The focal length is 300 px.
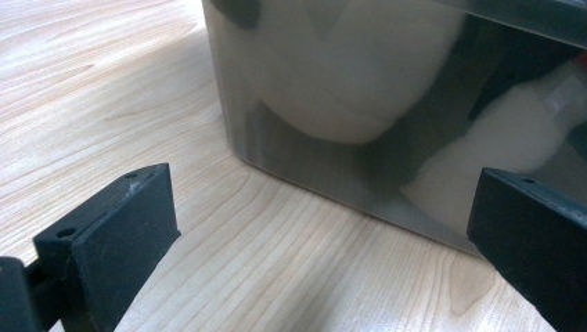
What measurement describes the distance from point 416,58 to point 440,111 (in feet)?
0.065

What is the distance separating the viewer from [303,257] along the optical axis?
6.08 inches

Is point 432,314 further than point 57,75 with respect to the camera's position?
No

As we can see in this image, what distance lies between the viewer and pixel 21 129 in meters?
0.179

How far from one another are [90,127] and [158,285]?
11.4cm

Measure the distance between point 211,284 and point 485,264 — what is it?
14.7 cm

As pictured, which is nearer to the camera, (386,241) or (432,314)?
(432,314)

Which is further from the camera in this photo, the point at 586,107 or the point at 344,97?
the point at 344,97

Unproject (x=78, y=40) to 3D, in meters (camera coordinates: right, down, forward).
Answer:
(-0.172, -0.101, 0.238)

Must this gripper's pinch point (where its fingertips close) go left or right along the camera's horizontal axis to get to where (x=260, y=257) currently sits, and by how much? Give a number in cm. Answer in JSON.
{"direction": "left", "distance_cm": 2.6}

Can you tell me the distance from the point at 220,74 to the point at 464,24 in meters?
0.104

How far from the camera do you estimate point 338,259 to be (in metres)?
0.157

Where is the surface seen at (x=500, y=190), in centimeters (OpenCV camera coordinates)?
(5.4, 0.6, 7.8)

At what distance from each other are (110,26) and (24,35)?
6.0 cm

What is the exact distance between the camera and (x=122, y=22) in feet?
0.861

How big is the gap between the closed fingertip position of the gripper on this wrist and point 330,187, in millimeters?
56

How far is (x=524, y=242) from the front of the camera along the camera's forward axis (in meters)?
0.073

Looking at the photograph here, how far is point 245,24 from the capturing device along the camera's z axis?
0.336 feet

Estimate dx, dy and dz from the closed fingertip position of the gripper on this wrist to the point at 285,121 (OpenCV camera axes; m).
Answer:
(-0.013, -0.030, 0.034)

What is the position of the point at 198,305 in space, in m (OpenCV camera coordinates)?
(-0.043, 0.062, 0.134)

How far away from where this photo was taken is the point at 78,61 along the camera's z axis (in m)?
0.223

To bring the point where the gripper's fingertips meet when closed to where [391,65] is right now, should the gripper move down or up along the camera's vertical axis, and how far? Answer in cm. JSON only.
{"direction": "up", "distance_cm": 3.9}

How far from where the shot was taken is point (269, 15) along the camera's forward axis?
9.7 cm

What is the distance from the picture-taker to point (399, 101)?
0.329ft

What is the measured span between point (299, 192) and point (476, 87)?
111 mm

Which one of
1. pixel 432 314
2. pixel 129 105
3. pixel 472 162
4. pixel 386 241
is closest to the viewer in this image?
pixel 472 162

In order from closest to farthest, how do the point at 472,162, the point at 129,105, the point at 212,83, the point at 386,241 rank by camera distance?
the point at 472,162
the point at 386,241
the point at 129,105
the point at 212,83
